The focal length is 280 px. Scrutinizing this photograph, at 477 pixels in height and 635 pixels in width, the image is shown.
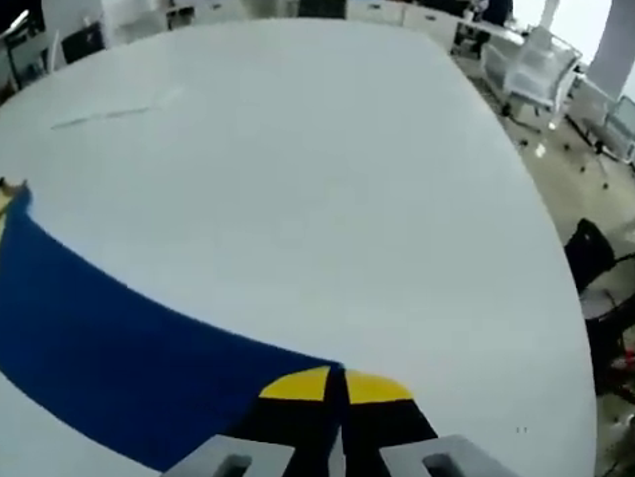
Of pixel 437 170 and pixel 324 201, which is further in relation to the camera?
pixel 437 170

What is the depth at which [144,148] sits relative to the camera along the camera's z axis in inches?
9.97

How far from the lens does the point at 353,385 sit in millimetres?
92

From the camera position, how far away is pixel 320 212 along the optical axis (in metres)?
0.202

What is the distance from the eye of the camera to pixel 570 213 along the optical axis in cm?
134.8

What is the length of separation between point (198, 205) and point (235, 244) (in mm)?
51

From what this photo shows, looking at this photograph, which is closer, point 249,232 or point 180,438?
point 180,438

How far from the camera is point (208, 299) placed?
0.159 m

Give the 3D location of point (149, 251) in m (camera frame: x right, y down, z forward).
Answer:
(-0.120, 0.008, 0.178)

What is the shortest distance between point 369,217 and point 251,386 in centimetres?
13.6

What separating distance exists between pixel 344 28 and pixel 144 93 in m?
0.516

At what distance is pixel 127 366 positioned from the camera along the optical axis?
0.405 feet

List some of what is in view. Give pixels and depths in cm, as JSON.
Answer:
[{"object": "blue sleeve", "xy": [113, 353], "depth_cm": 12.7}]

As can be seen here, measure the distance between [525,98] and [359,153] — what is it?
181.8 cm

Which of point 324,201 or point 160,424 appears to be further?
point 324,201

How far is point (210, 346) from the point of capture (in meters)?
0.137

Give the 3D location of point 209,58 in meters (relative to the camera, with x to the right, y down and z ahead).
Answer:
(-0.207, -0.338, 0.429)

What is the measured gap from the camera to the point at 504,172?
0.811 feet
